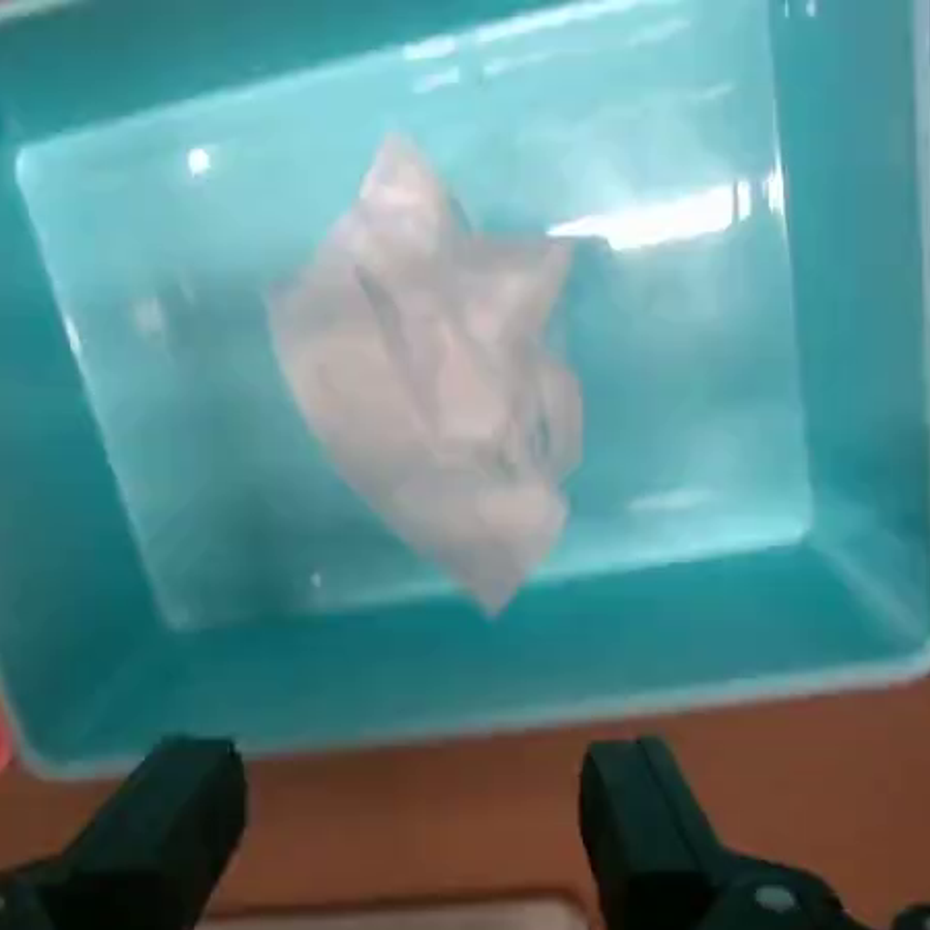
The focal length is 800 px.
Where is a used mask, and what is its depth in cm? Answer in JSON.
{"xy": [430, 404], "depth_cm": 32.2}
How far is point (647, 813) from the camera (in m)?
0.11
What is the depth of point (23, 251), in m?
0.32
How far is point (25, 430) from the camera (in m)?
0.32
